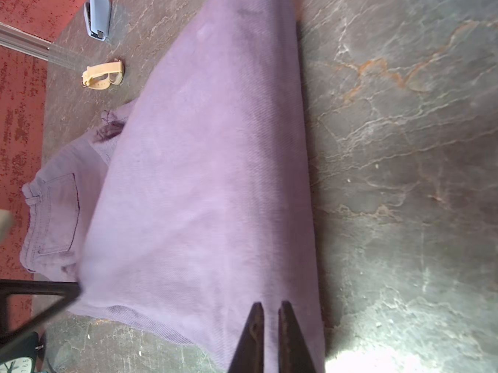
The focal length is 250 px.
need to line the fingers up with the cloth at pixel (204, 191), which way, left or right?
Left, as far as I can tell.
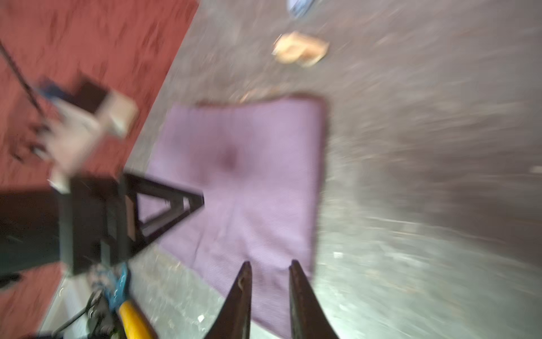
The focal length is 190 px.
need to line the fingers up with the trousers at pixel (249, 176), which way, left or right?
Left, as far as I can tell.
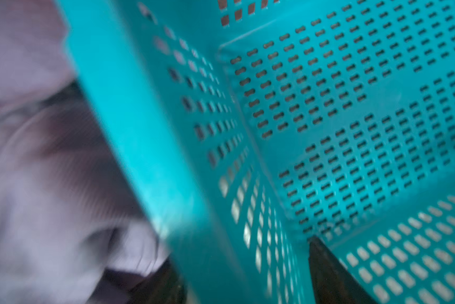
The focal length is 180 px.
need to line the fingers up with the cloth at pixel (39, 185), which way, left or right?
Left, as far as I can tell.
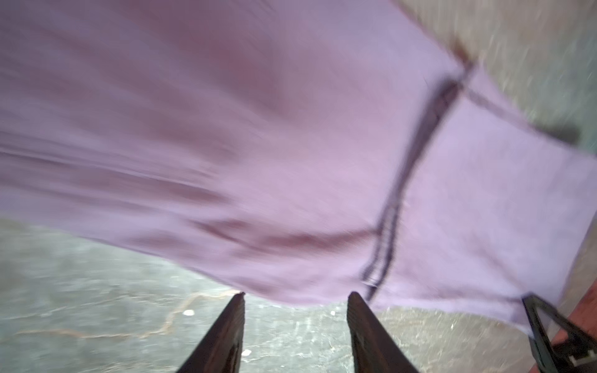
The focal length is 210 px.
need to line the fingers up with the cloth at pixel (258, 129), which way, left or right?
Left, as far as I can tell.
